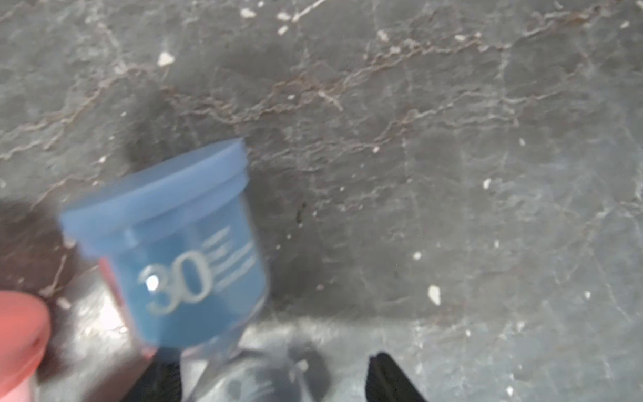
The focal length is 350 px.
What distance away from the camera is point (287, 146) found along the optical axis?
0.106 m

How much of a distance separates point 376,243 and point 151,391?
73 mm

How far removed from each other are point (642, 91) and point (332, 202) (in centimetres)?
10.3

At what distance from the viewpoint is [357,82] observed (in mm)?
105

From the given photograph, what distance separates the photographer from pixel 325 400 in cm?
13.0

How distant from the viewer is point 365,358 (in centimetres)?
12.9

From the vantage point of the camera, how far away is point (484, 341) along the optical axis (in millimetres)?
134

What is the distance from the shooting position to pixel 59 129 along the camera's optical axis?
0.093 metres

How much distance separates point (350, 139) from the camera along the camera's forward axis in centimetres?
10.9

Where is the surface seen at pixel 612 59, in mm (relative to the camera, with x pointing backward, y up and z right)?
(-116, 41, 88)

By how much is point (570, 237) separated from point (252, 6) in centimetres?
12.4

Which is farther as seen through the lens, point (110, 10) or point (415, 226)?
point (415, 226)

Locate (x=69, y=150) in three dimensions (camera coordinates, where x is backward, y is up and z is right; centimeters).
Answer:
(-9.5, 1.4, -7.4)

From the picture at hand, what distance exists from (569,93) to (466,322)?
76 millimetres

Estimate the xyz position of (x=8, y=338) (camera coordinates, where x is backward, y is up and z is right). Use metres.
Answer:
(-0.086, -0.033, -0.081)

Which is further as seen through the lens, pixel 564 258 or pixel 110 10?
pixel 564 258

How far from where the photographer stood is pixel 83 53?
89 millimetres

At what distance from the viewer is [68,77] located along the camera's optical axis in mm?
90

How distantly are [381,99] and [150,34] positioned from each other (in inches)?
2.74

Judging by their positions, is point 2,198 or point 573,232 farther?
point 573,232

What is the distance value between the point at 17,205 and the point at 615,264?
19.5cm
